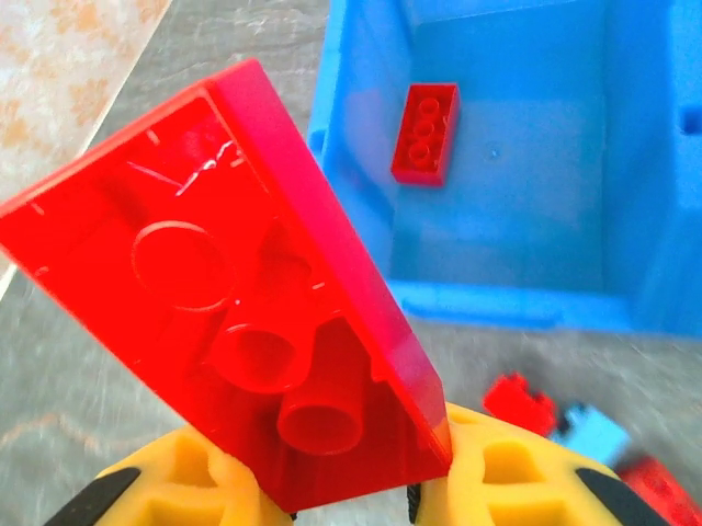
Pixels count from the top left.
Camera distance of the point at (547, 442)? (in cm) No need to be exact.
~7 centimetres
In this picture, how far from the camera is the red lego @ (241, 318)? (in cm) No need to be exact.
~6 centimetres
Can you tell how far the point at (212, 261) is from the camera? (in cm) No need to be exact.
~6 centimetres
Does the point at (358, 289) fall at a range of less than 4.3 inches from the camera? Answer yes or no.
Yes
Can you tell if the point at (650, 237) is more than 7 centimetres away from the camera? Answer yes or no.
Yes
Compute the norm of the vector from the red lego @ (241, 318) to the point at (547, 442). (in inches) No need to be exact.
~2 inches
